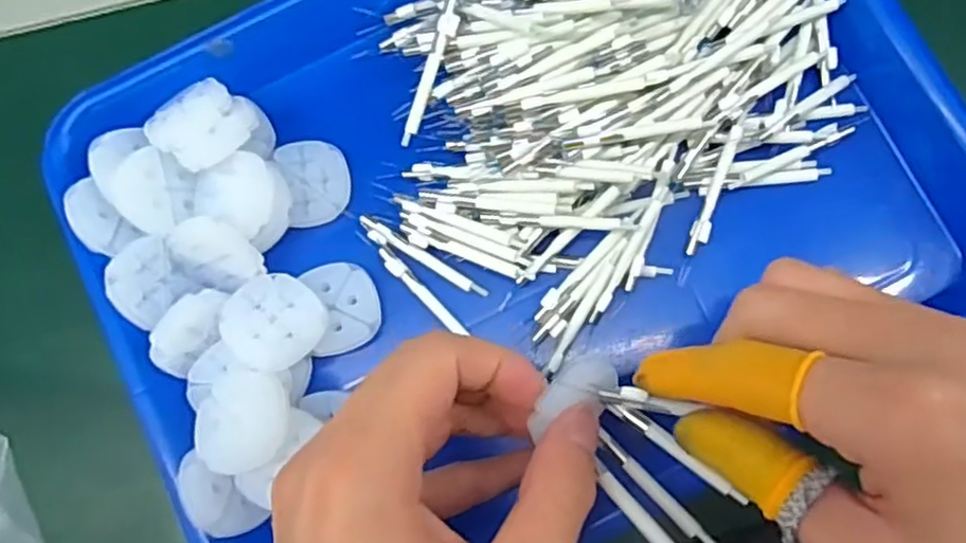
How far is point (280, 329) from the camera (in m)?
0.264
